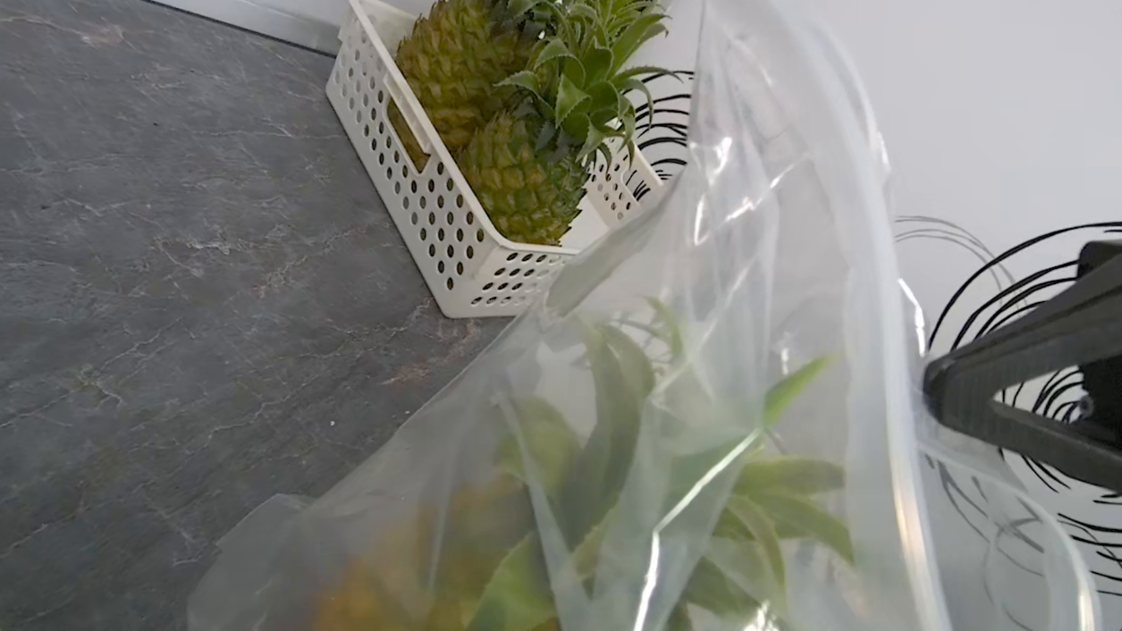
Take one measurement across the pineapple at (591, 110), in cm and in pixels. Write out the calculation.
Physical size ≈ 7.9 cm
Edge pixels: (528, 67), (634, 139)
Size in the image = √((634 - 528)² + (139 - 67)²) = 128 px
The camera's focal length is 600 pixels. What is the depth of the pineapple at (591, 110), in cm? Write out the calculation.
Distance = focal length × physical size / size in the image = 600 × 7.9 / 128 = 37.0 cm
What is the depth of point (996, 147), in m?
0.59
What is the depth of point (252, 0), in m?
0.51
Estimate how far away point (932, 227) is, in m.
0.62
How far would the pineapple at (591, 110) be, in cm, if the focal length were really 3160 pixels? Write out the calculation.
Distance = focal length × physical size / size in the image = 3160 × 7.9 / 128 = 195.0 cm
